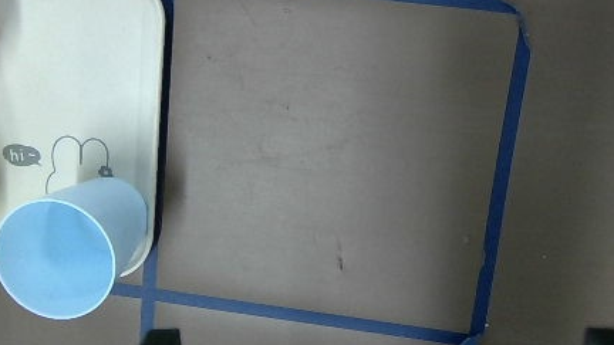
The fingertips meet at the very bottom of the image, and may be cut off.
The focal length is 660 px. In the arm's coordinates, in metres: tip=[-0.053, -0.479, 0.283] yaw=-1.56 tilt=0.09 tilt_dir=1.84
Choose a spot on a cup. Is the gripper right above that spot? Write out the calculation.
Cup: at (67, 243)
Spot straight below the gripper: (394, 131)
Offset right in the picture ≈ -0.227 m
Offset up in the picture ≈ -0.075 m
Picture right, in the arm's axes = (cos(yaw), sin(yaw)) = (cos(-1.56), sin(-1.56)) = (0.011, -1.000)
Picture up, in the arm's axes = (-sin(yaw), cos(yaw)) = (1.000, 0.011)
Move = offset right × picture right + offset up × picture up = -0.227 × (0.011, -1.000) + (-0.075) × (1.000, 0.011) = (-0.077, 0.226) m
Goal = tip + move = (-0.053, -0.479) + (-0.077, 0.226) = (-0.130, -0.253) m
Distance to move = √((-0.077)² + 0.226²) = 0.239 m
Lined up (within 0.02 m)? 0.239 ≥ 0.02, so no
